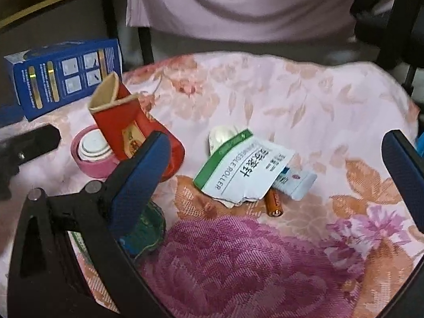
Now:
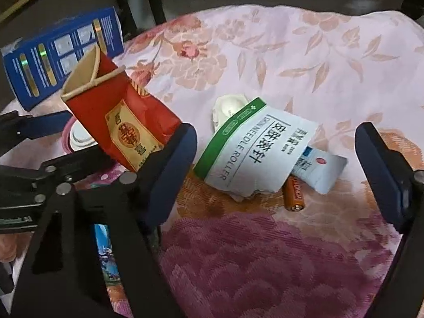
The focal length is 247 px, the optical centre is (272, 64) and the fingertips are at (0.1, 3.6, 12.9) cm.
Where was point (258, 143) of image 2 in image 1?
[247, 162]
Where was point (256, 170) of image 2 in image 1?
[245, 182]
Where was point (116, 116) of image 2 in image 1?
[129, 133]
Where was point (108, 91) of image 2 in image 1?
[125, 112]
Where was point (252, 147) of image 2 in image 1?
[242, 164]
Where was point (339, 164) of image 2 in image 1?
[310, 180]
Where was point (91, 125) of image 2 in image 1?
[110, 138]
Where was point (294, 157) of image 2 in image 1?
[275, 173]
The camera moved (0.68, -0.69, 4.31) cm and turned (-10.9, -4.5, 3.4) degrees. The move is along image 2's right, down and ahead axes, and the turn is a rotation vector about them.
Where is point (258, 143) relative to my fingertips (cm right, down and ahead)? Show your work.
Match in image 1: (247, 162)
Lens distortion: too large to triangulate
Depth ≈ 13.4 cm
Right of the camera ≈ -0.8 cm
Down from the camera ≈ 4.5 cm
Offset = (right, down, depth) - fingertips = (-0.8, 4.5, 13.4) - (0.1, 3.6, 12.9) = (-0.9, 0.9, 0.5) cm
If I closed now, would that point be between the fingertips? yes
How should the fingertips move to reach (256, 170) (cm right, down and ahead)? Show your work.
Match in image 1: (245, 182)
Lens distortion: too large to triangulate
Depth ≈ 12.5 cm
Right of the camera ≈ -0.9 cm
Down from the camera ≈ 5.8 cm
Offset = (right, down, depth) - fingertips = (-0.9, 5.8, 12.5) - (0.1, 3.6, 12.9) = (-1.0, 2.2, -0.4) cm
If I closed now, would that point be between the fingertips? no
